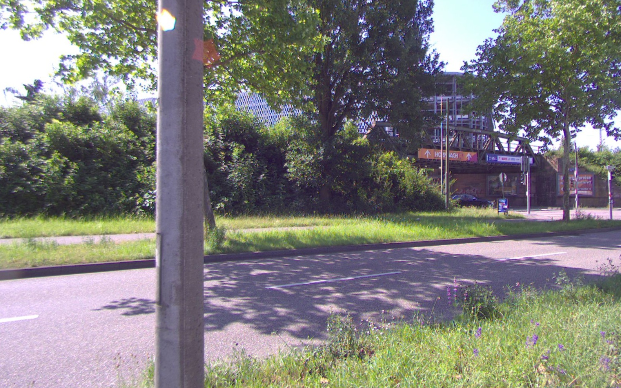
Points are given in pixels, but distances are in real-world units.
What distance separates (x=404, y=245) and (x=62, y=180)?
16.9 metres

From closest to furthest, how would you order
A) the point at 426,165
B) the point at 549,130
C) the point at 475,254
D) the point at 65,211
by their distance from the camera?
the point at 475,254 < the point at 65,211 < the point at 549,130 < the point at 426,165

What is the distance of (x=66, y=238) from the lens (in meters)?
12.5

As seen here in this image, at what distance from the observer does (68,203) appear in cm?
1847

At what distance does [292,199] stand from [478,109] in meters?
12.5

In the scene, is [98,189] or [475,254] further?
[98,189]

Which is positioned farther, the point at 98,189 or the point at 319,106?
the point at 319,106

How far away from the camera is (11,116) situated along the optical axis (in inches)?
841

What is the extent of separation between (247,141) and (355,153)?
7.68m

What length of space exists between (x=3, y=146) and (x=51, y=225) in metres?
7.12

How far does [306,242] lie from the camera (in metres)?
10.5

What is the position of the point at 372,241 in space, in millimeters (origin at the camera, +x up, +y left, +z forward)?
(-1319, -1818, 11240)

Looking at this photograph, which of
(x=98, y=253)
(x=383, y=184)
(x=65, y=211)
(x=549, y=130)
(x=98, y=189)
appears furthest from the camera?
(x=383, y=184)

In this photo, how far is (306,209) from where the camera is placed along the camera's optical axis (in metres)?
23.7

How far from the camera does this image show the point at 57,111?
22107 mm

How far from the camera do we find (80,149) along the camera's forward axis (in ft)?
67.9

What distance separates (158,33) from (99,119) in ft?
89.5

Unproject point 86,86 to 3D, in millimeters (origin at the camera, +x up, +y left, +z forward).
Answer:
(13981, 30255, 52581)

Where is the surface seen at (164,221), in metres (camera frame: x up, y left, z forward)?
(-1.12, 6.15, 16.46)

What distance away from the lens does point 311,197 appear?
961 inches

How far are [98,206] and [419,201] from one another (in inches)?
802

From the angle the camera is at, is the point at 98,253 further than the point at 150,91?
Yes

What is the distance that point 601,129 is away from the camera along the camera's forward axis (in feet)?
70.8
